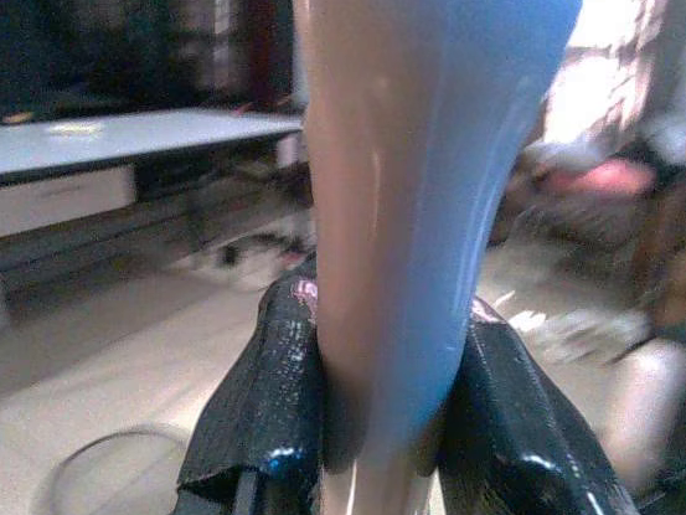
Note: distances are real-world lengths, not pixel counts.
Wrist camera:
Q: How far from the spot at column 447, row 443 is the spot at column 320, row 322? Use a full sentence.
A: The direct distance between the spot at column 320, row 322 and the spot at column 447, row 443 works out to 2.8 centimeters.
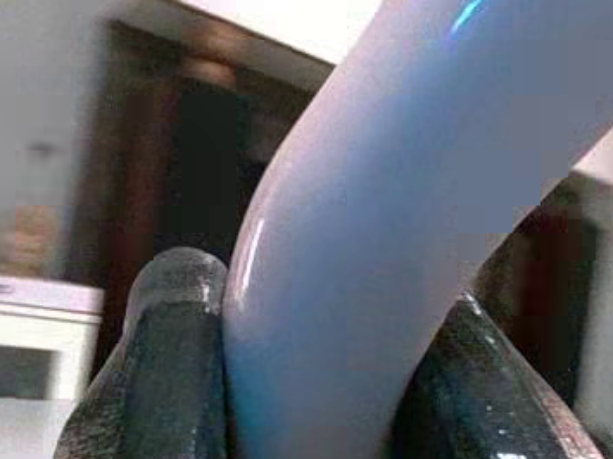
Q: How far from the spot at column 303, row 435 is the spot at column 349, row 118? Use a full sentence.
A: The direct distance between the spot at column 349, row 118 and the spot at column 303, row 435 works out to 3.1 centimeters.
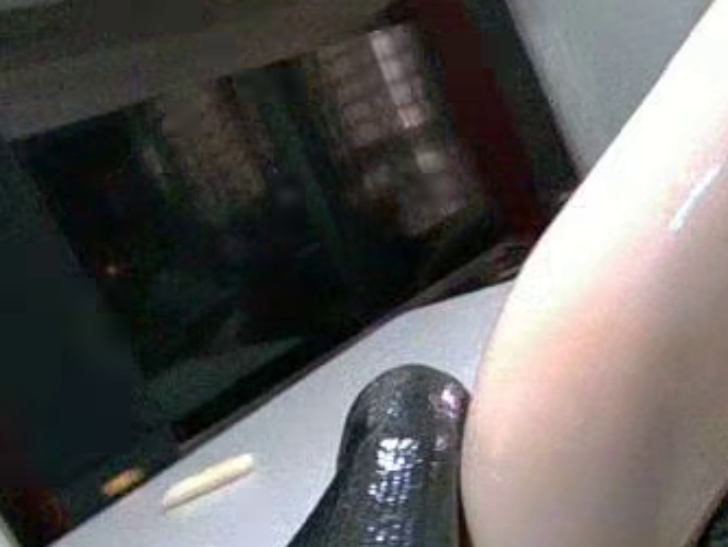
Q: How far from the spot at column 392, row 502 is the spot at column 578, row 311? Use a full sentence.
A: The direct distance between the spot at column 578, row 311 and the spot at column 392, row 502 works out to 1.9 centimeters.
